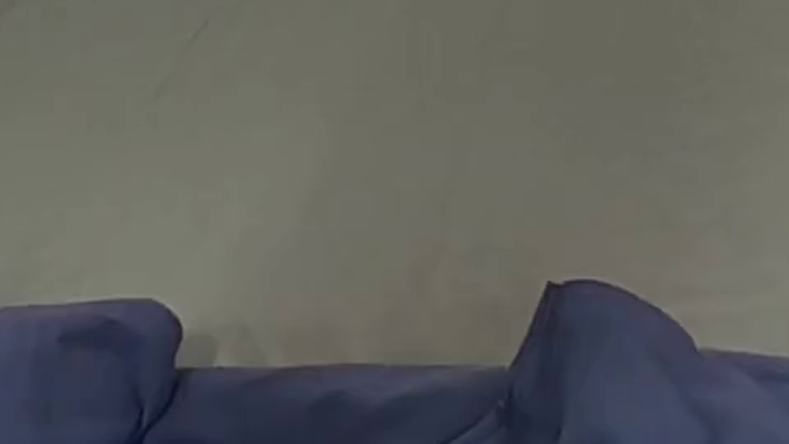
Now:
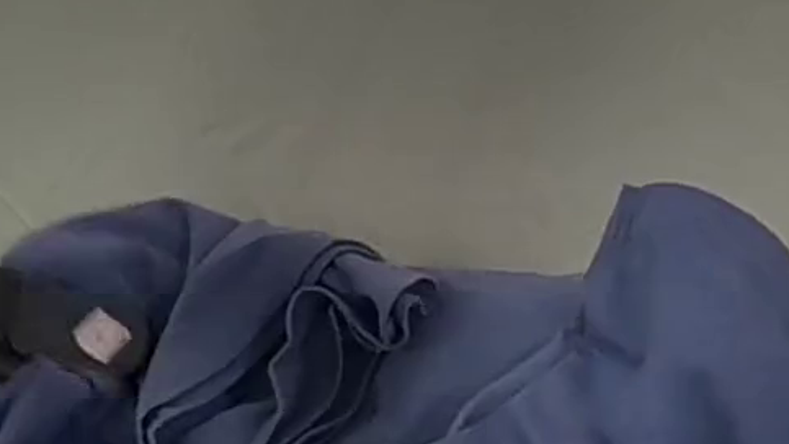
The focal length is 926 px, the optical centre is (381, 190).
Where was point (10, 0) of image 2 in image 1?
[11, 114]
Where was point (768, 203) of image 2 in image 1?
[691, 301]
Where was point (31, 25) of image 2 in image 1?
[30, 138]
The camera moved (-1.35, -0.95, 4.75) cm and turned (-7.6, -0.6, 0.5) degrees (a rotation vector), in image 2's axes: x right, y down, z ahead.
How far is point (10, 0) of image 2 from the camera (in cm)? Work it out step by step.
In image 1: (11, 114)
Lens distortion: too large to triangulate
Depth ≈ 76.1 cm
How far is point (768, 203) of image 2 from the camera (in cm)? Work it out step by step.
In image 1: (691, 301)
Lens distortion: too large to triangulate
Depth ≈ 36.5 cm
